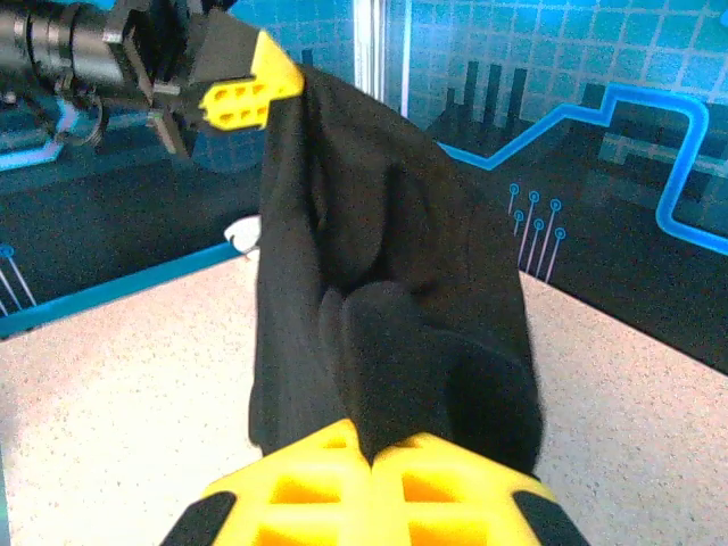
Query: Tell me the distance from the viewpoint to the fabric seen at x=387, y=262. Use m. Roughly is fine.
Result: Looks like 0.24 m.
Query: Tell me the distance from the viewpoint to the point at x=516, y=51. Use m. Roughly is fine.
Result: Looks like 0.61 m.
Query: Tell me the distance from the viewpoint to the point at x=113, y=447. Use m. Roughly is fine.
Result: Looks like 0.46 m.
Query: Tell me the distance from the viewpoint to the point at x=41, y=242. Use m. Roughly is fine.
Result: Looks like 0.64 m.
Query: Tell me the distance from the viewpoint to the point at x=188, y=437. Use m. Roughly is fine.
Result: Looks like 0.47 m.
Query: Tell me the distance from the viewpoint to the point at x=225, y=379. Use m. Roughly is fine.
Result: Looks like 0.53 m.
